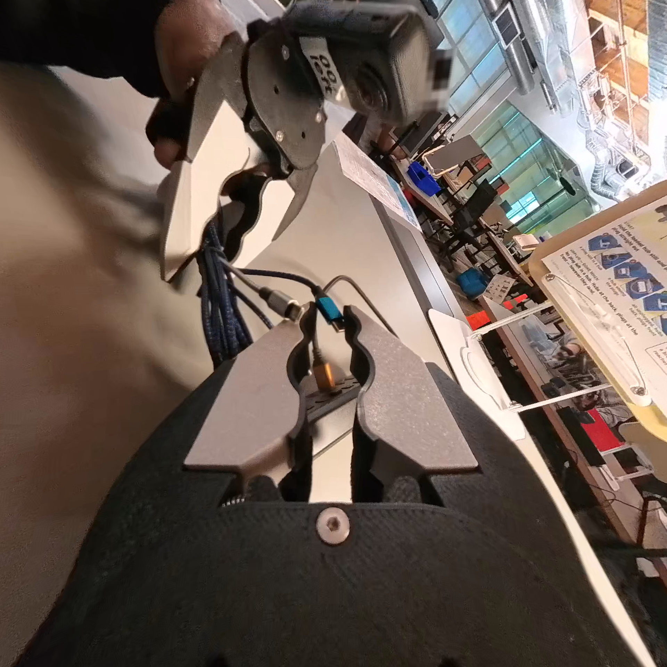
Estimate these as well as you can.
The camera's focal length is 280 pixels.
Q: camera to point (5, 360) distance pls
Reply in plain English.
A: 4.9 inches from the camera.
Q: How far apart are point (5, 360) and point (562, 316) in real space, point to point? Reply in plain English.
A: The distance is about 22.9 inches.
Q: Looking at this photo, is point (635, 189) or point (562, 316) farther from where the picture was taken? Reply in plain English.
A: Farther: point (635, 189)
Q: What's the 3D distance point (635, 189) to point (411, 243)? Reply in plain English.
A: approx 273.6 inches
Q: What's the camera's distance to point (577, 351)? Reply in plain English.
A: It's roughly 73.7 inches from the lens.
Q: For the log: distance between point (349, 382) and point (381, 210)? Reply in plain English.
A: It comes to 20.4 inches.
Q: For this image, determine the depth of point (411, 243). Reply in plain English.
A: Approximately 24.6 inches.
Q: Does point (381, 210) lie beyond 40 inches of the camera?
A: No
